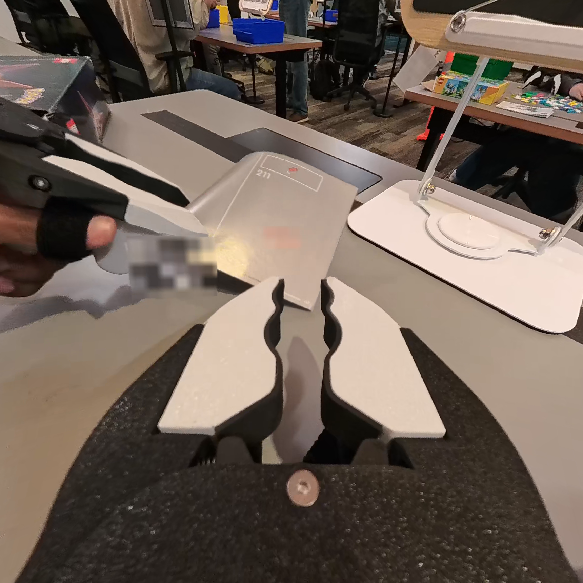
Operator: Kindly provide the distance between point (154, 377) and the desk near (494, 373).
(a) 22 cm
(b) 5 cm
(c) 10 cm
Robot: (a) 22 cm
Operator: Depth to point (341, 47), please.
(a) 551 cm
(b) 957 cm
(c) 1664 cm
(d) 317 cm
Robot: (d) 317 cm
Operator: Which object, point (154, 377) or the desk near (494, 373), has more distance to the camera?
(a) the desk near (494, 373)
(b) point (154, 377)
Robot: (a) the desk near (494, 373)
